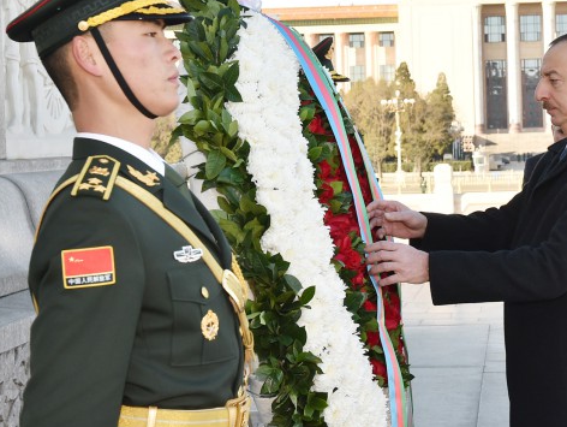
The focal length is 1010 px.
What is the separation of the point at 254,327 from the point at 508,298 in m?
0.81

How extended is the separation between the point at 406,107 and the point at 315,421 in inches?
1911

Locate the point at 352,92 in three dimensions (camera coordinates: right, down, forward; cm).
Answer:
(373, -655, 5412)

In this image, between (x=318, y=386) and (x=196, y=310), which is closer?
(x=196, y=310)

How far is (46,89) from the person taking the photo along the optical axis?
5757mm

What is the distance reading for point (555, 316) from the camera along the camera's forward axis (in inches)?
116

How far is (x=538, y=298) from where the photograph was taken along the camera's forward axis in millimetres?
2868

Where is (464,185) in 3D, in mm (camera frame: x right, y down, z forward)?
(6198, -946, 34441)

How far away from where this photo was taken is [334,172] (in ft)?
8.87

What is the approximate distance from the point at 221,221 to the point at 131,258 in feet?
2.40

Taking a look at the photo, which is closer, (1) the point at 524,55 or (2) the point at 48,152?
(2) the point at 48,152

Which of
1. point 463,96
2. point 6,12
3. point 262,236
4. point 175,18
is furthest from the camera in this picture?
point 463,96

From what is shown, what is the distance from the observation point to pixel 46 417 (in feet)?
5.52

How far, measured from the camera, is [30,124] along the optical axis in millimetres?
5674

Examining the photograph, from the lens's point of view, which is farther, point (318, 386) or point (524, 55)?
point (524, 55)

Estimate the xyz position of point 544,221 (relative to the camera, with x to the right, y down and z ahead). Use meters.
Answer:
(0.79, 0.03, 3.05)

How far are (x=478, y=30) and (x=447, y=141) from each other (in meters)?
16.6

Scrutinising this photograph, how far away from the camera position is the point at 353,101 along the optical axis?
51600mm

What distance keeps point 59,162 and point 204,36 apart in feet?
11.1

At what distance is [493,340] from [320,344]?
615cm

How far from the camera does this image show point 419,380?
6955 mm

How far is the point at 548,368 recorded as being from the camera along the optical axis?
9.59 ft

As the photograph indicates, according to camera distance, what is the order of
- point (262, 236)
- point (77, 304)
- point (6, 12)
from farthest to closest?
point (6, 12)
point (262, 236)
point (77, 304)
